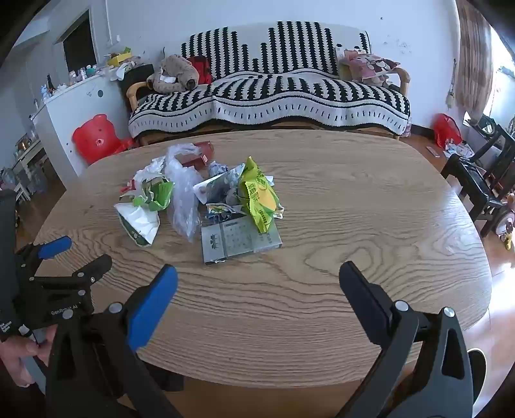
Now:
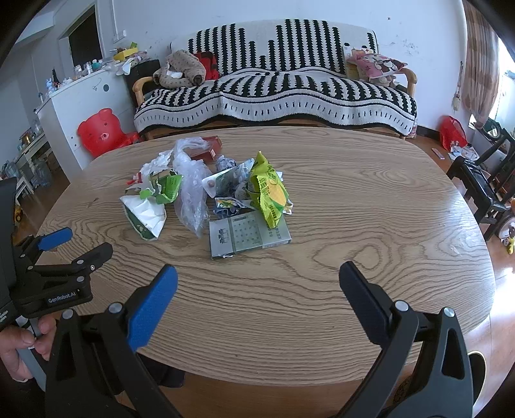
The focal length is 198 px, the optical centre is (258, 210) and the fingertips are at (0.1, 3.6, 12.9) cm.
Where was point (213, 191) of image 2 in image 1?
[204, 197]
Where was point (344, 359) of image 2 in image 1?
[336, 361]
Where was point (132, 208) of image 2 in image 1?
[126, 216]
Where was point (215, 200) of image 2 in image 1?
[207, 206]
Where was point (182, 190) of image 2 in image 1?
[174, 197]
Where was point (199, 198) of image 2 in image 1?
[191, 205]
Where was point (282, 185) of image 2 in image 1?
[271, 190]
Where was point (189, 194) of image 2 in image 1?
[181, 200]
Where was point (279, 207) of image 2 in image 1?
[269, 212]
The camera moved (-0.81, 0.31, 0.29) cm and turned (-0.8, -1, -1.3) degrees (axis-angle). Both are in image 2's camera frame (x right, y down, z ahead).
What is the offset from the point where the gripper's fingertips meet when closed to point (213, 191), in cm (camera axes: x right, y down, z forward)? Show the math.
In image 1: (204, 197)
Lens distortion: small
With the camera's turn undone = (204, 197) rotated by (0.8, 1, 1.3) degrees = (208, 193)
Disparity in x = 208 - 213 = -5 px, too small to triangulate
Estimated depth ≈ 27.3 cm
Right of the camera ≈ -6.4 cm
Down from the camera ≈ -2.7 cm
From the fingertips = (right, down, depth) - fingertips = (-6.4, -2.7, 27.3) - (0.1, 3.6, 12.9) = (-6.5, -6.3, 14.4) cm
Would closing now pinch that exact spot? no
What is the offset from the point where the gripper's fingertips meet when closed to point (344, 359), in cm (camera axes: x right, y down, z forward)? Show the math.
In image 1: (336, 361)
Lens distortion: too large to triangulate
Estimated depth ≈ 14.4 cm
Right of the camera ≈ 8.8 cm
Down from the camera ≈ 15.2 cm
From the fingertips = (right, down, depth) - fingertips = (8.8, 15.2, 14.4) - (0.1, 3.6, 12.9) = (8.7, 11.6, 1.5) cm
Would closing now pinch that exact spot? no
